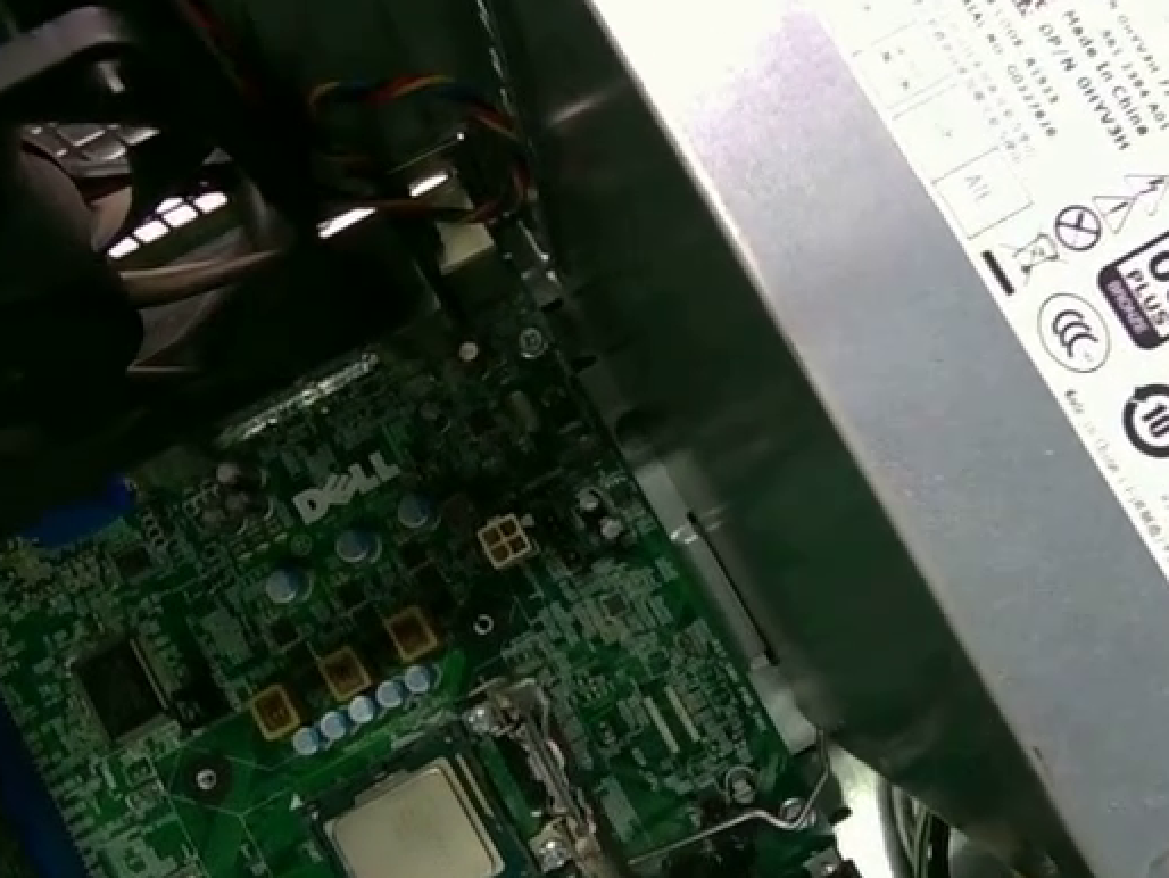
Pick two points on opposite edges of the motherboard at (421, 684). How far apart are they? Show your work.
True span ≈ 16.2 cm
Edge pixels: (55, 876), (673, 553)
Apparent span = √((673 − 55)² + (876 − 553)²) = 697 px
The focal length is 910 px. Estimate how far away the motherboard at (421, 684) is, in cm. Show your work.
Depth = focal length × true span ÷ apparent span = 910 × 16.2 ÷ 697 = 21.2 cm
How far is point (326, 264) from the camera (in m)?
0.149
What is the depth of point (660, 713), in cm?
21.8
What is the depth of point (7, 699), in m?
0.215
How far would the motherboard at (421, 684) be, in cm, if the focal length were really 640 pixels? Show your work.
Depth = focal length × true span ÷ apparent span = 640 × 16.2 ÷ 697 = 14.9 cm
